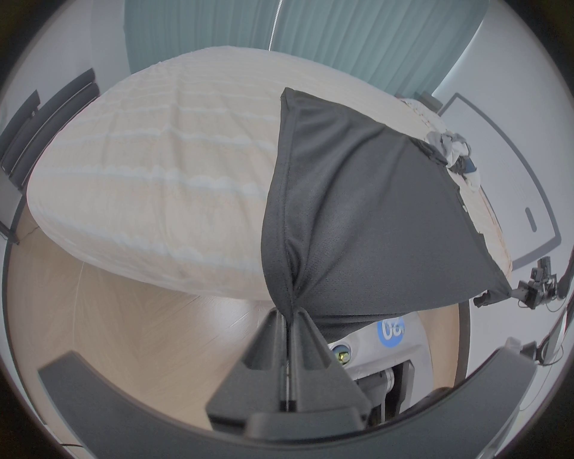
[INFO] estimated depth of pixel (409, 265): 16 cm
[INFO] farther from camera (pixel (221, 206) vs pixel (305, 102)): Pixel (305, 102)
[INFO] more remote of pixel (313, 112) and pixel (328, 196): Pixel (313, 112)
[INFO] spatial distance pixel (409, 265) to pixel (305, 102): 31 cm
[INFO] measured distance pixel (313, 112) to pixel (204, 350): 66 cm
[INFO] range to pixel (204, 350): 37 cm
